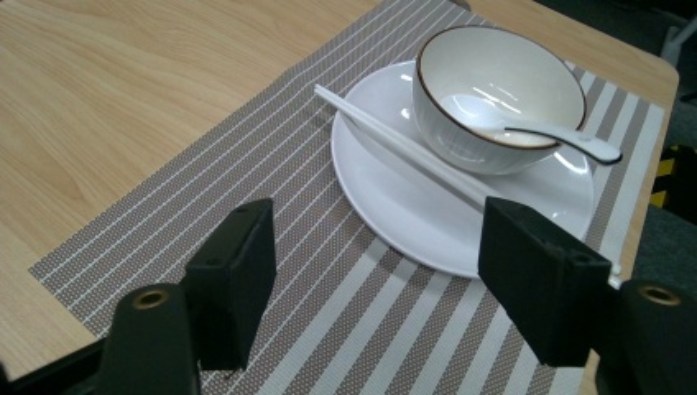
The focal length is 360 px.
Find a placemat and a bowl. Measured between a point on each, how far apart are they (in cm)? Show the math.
Placemat: pixel (378, 325), depth ≈ 21.7 cm
Bowl: pixel (480, 61), depth ≈ 27.7 cm
Gap in the image plane ≈ 20.2 cm
Depth gap = 27.7 − 21.7 = 6.0 cm
Distance = √(gap in the image plane² + depth gap²) = √(20.2² + 6.0²) = 21.1 cm
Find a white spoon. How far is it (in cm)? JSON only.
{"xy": [472, 111], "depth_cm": 27.5}
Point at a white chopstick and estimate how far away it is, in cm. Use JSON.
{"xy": [390, 139], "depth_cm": 26.5}
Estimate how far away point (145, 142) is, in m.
0.27
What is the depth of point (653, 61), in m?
0.39
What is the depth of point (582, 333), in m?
0.07
